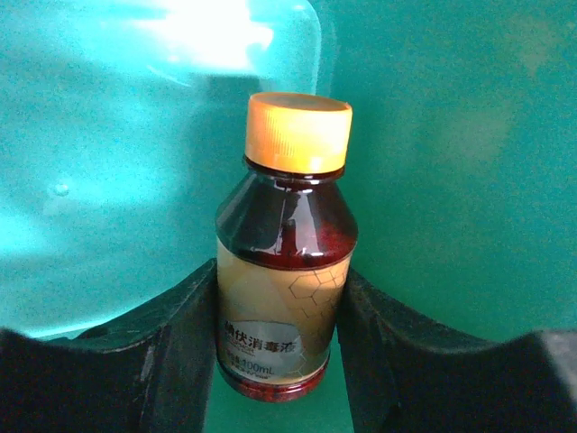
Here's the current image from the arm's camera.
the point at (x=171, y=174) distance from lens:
14.2 centimeters.
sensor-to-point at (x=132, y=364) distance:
6.1 centimeters.
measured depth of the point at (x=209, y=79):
12.8 centimeters.
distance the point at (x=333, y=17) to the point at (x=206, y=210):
9.2 centimeters.
